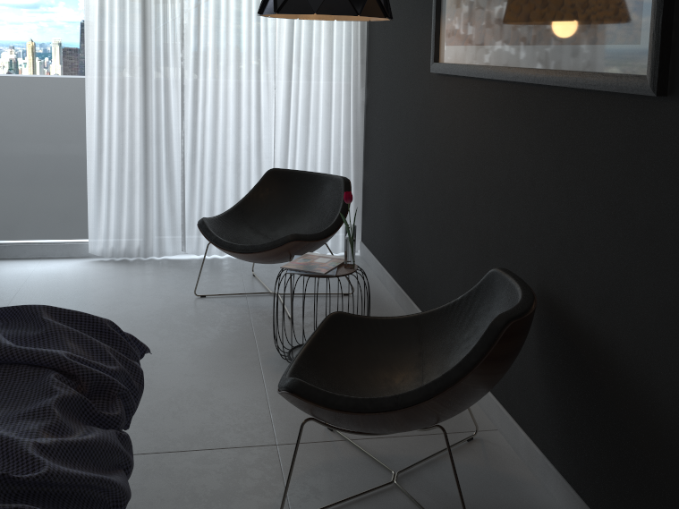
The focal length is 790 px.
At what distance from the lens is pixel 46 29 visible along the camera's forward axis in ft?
16.5

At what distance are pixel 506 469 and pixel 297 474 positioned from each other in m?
0.73

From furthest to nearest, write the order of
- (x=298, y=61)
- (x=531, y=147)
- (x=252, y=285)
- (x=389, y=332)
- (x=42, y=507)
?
(x=298, y=61) → (x=252, y=285) → (x=389, y=332) → (x=531, y=147) → (x=42, y=507)

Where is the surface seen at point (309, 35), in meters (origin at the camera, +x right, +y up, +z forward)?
(-0.20, 1.46, 5.15)

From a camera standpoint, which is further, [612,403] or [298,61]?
[298,61]

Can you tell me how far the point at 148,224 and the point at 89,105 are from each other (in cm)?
88

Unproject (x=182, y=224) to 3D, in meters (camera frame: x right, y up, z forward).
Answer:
(-1.06, 0.21, 5.37)

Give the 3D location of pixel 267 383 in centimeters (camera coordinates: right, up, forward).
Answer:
(-31, -55, 349)

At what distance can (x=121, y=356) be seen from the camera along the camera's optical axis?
2.37 metres

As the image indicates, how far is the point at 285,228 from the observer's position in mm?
4779

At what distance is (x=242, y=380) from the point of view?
11.5 feet

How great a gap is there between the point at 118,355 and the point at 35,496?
0.71 m

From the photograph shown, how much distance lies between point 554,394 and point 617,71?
1.09m

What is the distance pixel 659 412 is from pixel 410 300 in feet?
7.70

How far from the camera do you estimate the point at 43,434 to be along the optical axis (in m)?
1.86

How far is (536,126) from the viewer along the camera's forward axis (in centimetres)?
268

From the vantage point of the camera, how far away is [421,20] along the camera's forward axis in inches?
157

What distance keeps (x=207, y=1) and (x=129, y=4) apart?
0.50 meters

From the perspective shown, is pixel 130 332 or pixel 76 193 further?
pixel 76 193

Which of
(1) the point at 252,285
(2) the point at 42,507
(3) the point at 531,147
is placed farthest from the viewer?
(1) the point at 252,285

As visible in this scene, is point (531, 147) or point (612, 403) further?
point (531, 147)

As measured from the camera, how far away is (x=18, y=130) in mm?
5150

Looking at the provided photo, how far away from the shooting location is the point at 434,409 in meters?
2.29
